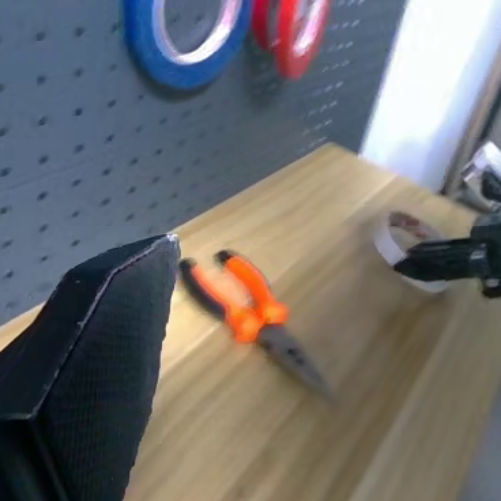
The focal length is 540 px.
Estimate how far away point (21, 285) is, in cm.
34.4
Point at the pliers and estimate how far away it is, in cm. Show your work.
Position in the image: (257, 320)
Edges: (243, 343), (281, 303)
Size in pixels = √((281 - 243)² + (343 - 303)²) = 55 px
Real size ≈ 4.1 cm
Distance = focal length × real size / size in pixels = 540 × 4.1 / 55 = 40.3 cm
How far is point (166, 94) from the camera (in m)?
0.377
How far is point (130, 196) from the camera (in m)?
0.397
